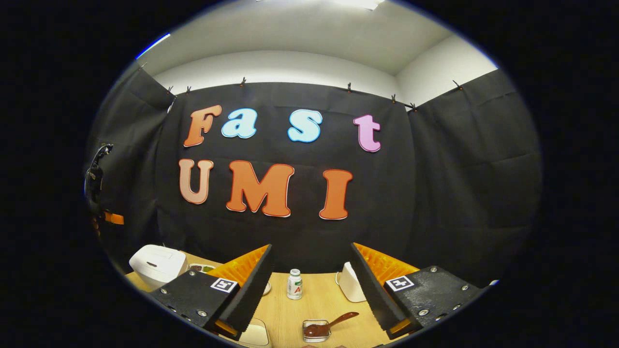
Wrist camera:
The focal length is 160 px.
- What's the camera depth reading for point <252, 74>? Round it.
- 101 cm
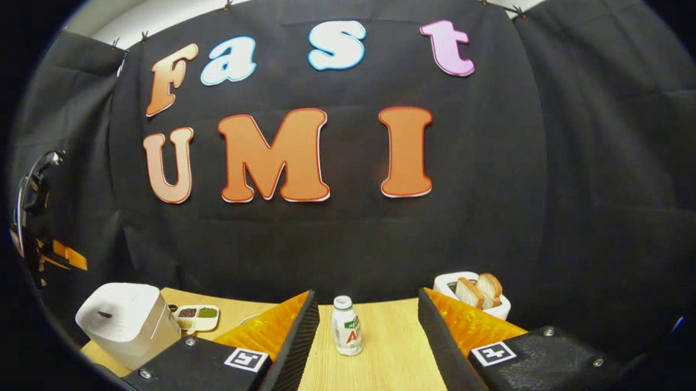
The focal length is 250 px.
- What's the camera depth reading for point <519, 317>? Round it.
- 70 cm
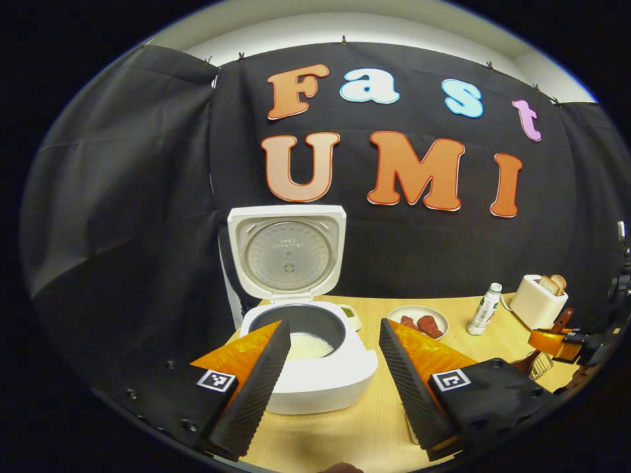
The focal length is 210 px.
- What's the camera depth reading for point <468, 265>? Round it.
- 66 cm
